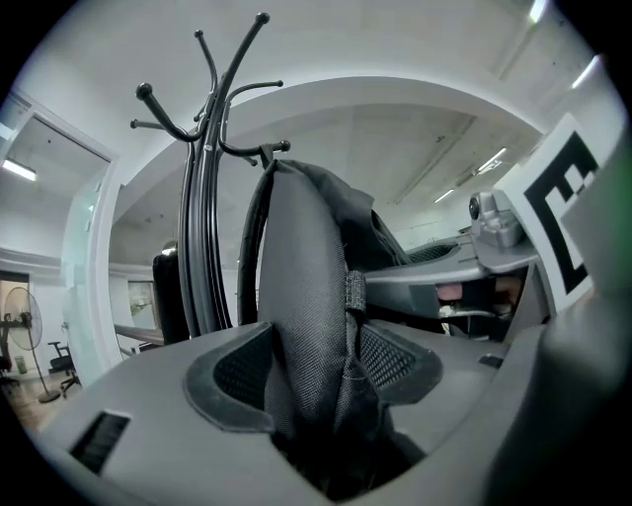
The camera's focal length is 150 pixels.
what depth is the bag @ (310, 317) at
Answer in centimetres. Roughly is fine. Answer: 8 cm
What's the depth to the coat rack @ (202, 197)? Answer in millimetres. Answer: 150 mm
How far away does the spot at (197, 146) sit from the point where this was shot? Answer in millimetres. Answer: 156 mm
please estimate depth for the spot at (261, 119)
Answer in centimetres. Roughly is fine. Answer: 71 cm
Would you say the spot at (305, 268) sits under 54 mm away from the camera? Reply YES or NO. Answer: NO
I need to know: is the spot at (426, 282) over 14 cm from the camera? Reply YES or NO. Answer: NO
